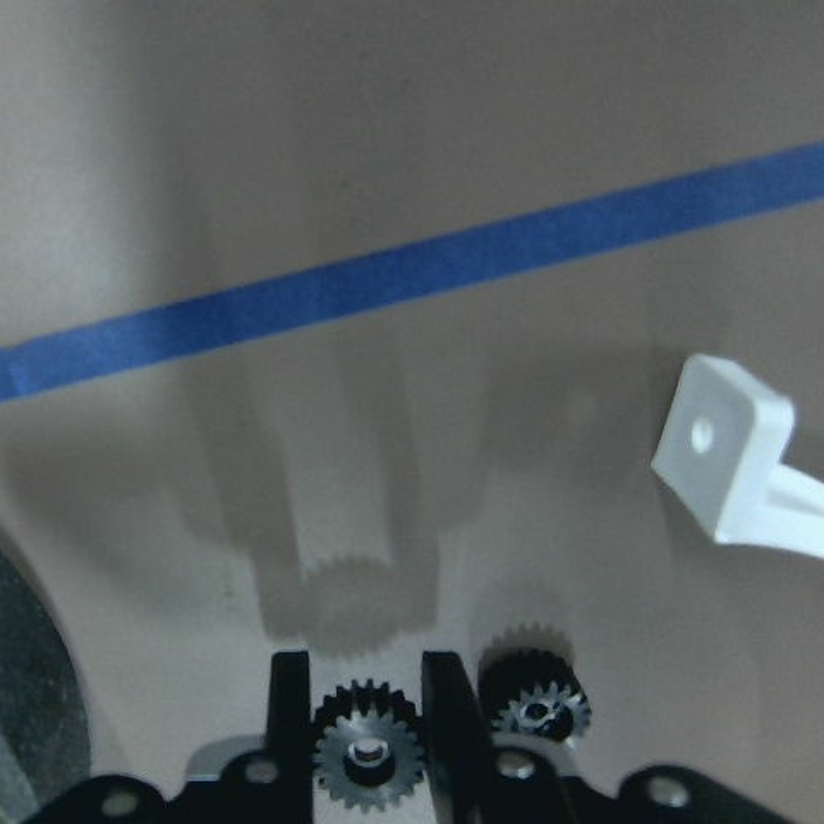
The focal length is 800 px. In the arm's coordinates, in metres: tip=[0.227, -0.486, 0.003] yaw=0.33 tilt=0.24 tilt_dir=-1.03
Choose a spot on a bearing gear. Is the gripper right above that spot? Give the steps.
Bearing gear: pixel (369, 756)
Where the gripper would land: (365, 700)
Error right in the picture ≈ 0.000 m
Error up in the picture ≈ -0.003 m
Picture right, in the arm's axes = (cos(yaw), sin(yaw)) = (cos(0.33), sin(0.33)) = (0.946, 0.324)
Picture up, in the arm's axes = (-sin(yaw), cos(yaw)) = (-0.324, 0.946)
Move = error right · picture right + error up · picture up = 0.000 · (0.946, 0.324) + (-0.003) · (-0.324, 0.946) = (0.001, -0.003) m
Target = tip + move = (0.227, -0.486) + (0.001, -0.003) = (0.228, -0.489) m
Length of the move = √(0.001² + (-0.003)²) = 0.003 m
Lined up (within 0.02 m)? 0.003 < 0.02, so yes
